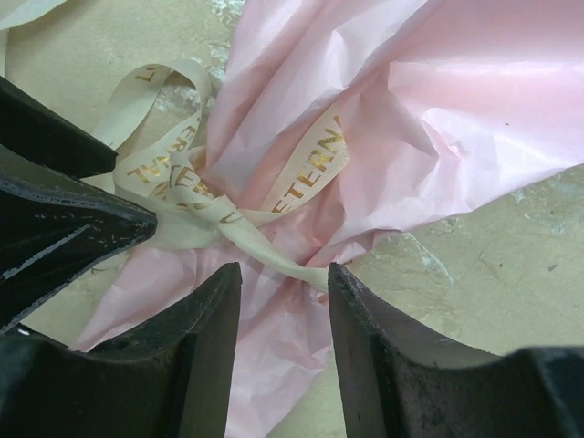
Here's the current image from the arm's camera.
Looking at pixel (245, 292) and pixel (403, 269), the one further back is pixel (403, 269).
Weighing pixel (378, 266) against pixel (491, 192) for camera distance, the nearer is pixel (491, 192).
Of the pair pixel (7, 89) and pixel (414, 276), the one farther out is pixel (414, 276).
Looking through the camera, pixel (331, 209) is about 0.166 m away.
The Euclidean distance from pixel (378, 266) to pixel (245, 292) measures 0.098 m.
Between pixel (7, 89) and pixel (403, 269), the distance is 0.219 m.
